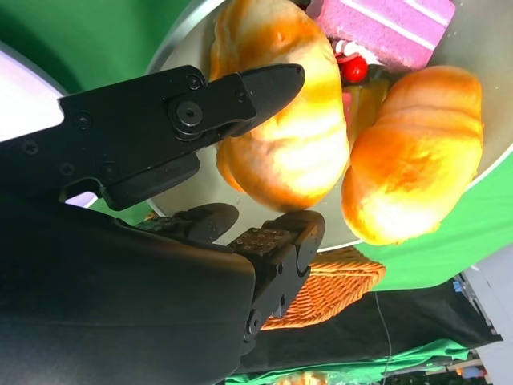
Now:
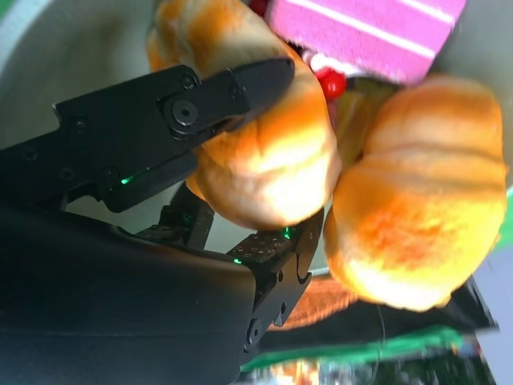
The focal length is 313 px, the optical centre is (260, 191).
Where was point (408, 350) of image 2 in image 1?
[415, 366]
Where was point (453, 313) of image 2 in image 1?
[456, 325]
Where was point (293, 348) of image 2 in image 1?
[302, 363]
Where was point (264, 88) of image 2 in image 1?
moved
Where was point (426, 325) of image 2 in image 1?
[430, 340]
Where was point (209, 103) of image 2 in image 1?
moved
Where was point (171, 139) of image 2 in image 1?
on the gripper
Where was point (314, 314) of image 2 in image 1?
[330, 312]
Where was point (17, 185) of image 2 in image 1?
on the gripper
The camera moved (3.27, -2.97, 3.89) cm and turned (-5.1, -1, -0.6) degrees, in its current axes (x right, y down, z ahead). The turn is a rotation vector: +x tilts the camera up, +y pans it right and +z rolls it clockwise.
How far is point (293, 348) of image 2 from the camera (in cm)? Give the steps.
In image 1: (302, 363)
Lens distortion: small
Without the rotation = (302, 363) rotated by (5.1, 1, 0.6) degrees = (304, 329)
Disparity in y = 329 - 348 = -19 px
Pixels from centre = 329 - 191 = 138 px
Depth = (focal length * move down - pixels from centre * move ahead) / disparity = (313 * (-2.97) - 138 * 3.89) / (-19) = (-929.61 - 536.82) / (-19) = -1466.43 / (-19) = 77.2 cm
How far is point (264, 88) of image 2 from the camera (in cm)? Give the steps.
In image 1: it moved, so can't triangulate
Estimated depth ~ 9.4 cm
